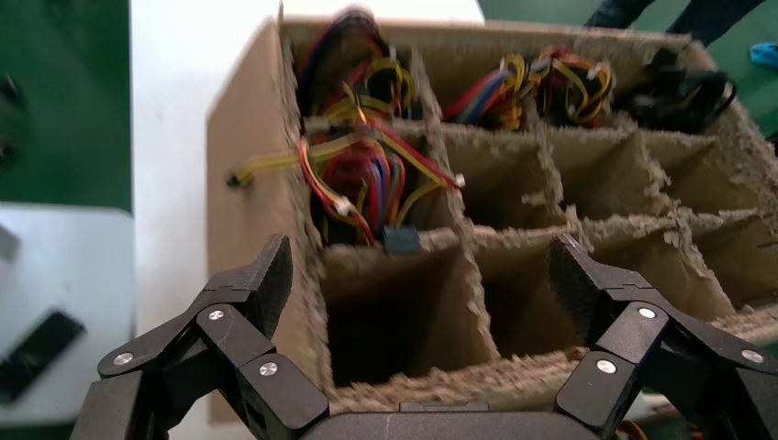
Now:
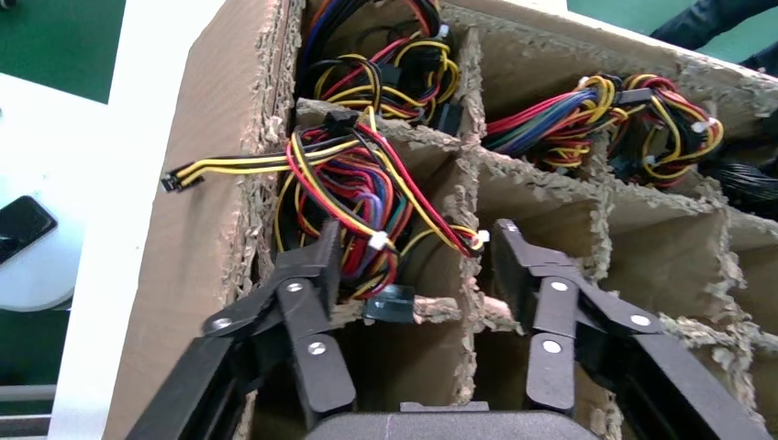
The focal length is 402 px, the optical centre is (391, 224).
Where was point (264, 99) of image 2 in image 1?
[284, 119]
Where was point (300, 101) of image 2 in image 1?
[305, 119]
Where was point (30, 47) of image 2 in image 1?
[30, 183]
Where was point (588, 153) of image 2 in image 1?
[523, 115]
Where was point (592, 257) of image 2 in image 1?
[548, 187]
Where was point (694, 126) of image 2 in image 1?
[588, 76]
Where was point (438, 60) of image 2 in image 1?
[395, 77]
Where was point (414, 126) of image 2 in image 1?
[389, 121]
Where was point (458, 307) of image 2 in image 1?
[456, 235]
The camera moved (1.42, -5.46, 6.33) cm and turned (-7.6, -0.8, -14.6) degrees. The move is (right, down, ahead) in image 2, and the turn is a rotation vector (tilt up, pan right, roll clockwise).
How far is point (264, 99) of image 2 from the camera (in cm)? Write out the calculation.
Match in image 1: (284, 119)
Lens distortion: small
With the camera's turn undone = (284, 119) rotated by (7.6, 0.8, 14.6) degrees = (323, 36)
Shift in y = 36 − 99 = -63 px
Pixels from centre = 36 − 224 = -188 px
Depth = (focal length × move down − pixels from centre × move ahead) / shift = (402 × (-5.46) − (-188) × 6.33) / (-63) = (-2194.92 − (-1190.04)) / (-63) = -1004.88 / (-63) = 16.0 cm
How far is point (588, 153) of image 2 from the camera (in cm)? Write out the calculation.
Match in image 1: (523, 115)
Lens distortion: small
With the camera's turn undone = (523, 115) rotated by (7.6, 0.8, 14.6) degrees = (566, 95)
Shift in y = 95 − 153 = -58 px
Pixels from centre = 95 − 224 = -129 px
Depth = (focal length × move down − pixels from centre × move ahead) / shift = (402 × (-5.46) − (-129) × 6.33) / (-58) = (-2194.92 − (-816.57)) / (-58) = -1378.35 / (-58) = 23.8 cm
